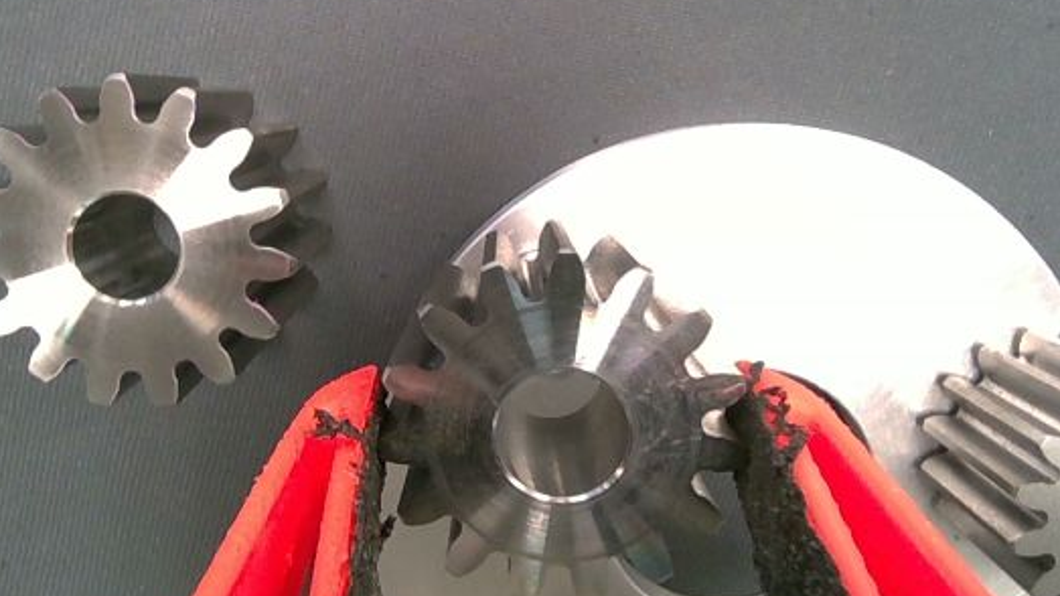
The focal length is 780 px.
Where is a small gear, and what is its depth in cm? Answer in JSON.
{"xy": [142, 197], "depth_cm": 12.0}
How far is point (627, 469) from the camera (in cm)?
8.6
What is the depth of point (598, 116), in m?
0.141
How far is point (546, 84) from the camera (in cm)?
14.1
